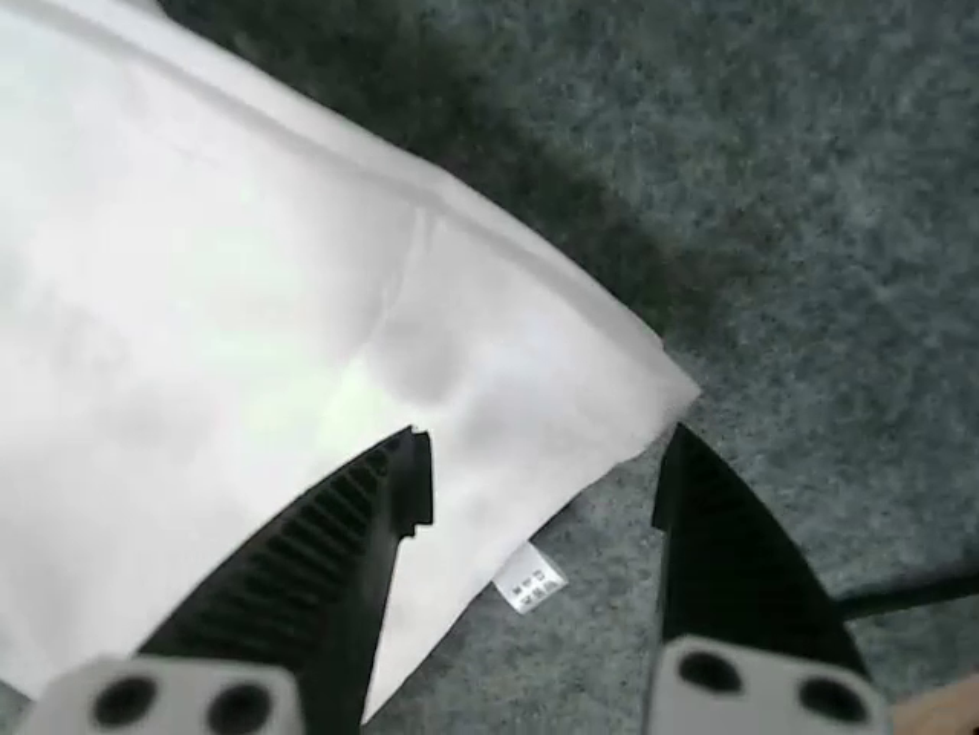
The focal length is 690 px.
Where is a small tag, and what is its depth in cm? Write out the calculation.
Location: (530, 582)
Edges: (508, 561), (545, 598)
Span in pixels = √((545 − 508)² + (598 − 561)²) = 52 px
Physical span ≈ 1.3 cm
Distance = focal length × physical span / span in pixels = 690 × 1.3 / 52 = 17.2 cm
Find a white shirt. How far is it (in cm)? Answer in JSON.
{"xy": [276, 308], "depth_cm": 14.4}
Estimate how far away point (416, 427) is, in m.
0.145
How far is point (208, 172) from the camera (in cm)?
13.6
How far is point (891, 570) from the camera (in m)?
0.146
